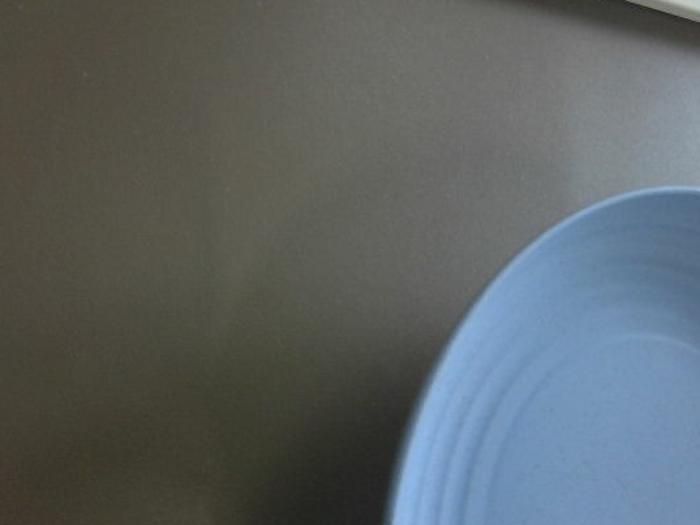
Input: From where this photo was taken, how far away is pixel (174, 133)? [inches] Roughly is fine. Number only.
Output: 8
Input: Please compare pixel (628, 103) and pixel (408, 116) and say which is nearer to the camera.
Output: pixel (408, 116)
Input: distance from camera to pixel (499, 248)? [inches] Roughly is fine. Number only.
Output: 9
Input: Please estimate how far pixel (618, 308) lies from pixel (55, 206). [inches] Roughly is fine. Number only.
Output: 7
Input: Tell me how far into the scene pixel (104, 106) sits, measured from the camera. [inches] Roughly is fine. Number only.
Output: 8
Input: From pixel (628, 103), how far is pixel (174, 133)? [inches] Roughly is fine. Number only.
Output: 8
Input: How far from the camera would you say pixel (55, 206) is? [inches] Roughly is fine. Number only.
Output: 7
